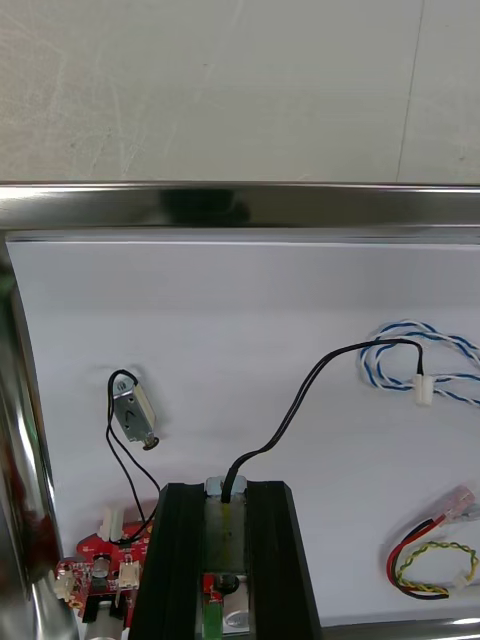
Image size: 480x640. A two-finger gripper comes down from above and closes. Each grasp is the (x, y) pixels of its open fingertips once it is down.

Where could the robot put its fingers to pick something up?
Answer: [[87, 422], [177, 395]]

